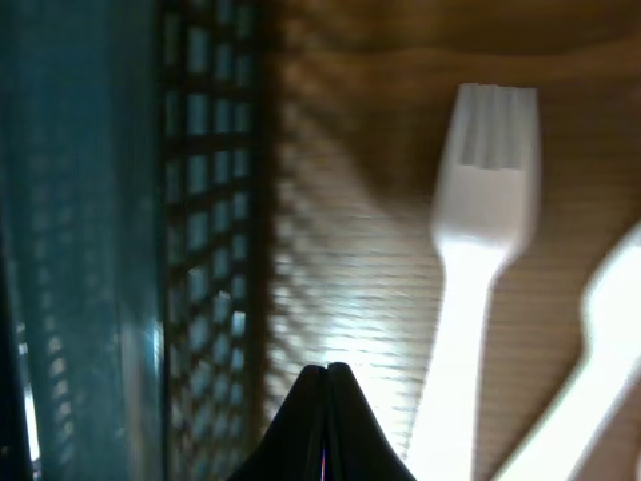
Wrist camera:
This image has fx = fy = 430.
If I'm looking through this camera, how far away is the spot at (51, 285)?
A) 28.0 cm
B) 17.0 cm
B
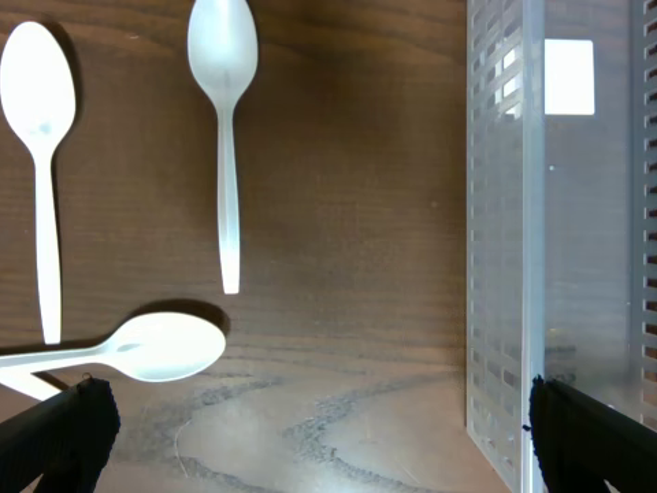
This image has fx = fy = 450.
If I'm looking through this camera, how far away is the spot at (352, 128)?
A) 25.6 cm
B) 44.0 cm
A
